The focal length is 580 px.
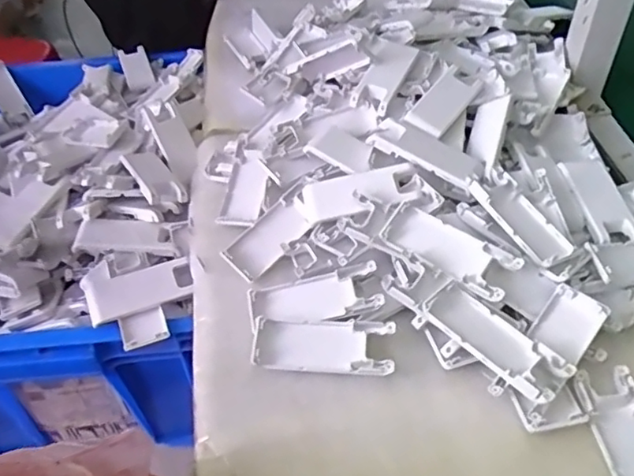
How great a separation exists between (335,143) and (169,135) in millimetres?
210

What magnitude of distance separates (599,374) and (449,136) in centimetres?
24.4

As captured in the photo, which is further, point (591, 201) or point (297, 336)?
point (591, 201)

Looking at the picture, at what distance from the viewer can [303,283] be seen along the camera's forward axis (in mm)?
474

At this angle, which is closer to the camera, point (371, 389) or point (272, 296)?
point (371, 389)

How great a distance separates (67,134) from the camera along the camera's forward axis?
0.694m

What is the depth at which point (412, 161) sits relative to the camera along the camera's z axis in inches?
19.93

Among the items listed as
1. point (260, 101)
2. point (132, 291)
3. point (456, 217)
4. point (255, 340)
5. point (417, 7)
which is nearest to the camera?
point (255, 340)

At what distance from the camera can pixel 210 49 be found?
0.795m

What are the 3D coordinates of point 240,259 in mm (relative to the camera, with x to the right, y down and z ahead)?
(-65, 19, 495)

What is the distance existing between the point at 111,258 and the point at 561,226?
0.412 metres

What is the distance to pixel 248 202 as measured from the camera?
532 millimetres

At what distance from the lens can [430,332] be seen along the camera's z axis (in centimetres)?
44.1

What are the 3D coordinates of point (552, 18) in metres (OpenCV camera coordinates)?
(0.307, -0.286, 0.754)

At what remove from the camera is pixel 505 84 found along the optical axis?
1.910 feet

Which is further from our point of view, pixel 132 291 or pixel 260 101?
pixel 260 101

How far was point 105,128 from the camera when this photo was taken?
687 mm

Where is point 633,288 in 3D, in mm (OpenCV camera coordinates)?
(250, 40, 459)

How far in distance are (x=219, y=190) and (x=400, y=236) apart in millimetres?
193

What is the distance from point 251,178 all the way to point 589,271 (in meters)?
0.304

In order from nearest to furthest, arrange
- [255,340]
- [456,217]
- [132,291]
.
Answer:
1. [255,340]
2. [456,217]
3. [132,291]

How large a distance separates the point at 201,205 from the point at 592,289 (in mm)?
348

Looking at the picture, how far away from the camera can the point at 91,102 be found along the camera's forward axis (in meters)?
0.760
